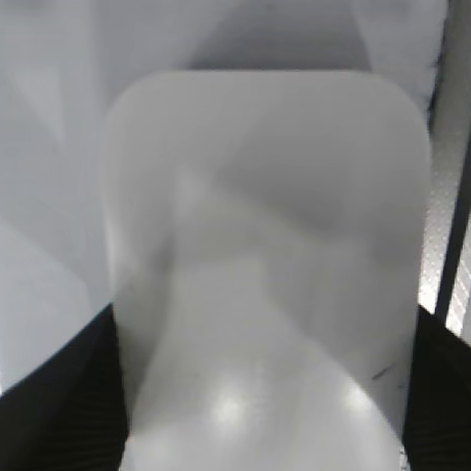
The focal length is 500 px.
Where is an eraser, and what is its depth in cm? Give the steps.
Location: (266, 236)
Opposite edges: (113, 281), (417, 281)
Size in the image = 417 − 113 = 304 px
Physical size ≈ 5.8 cm
Depth = focal length × physical size / size in the image = 500 × 5.8 / 304 = 9.5 cm
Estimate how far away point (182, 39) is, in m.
0.108
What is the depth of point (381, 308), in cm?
9.6
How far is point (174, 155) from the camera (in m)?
0.088
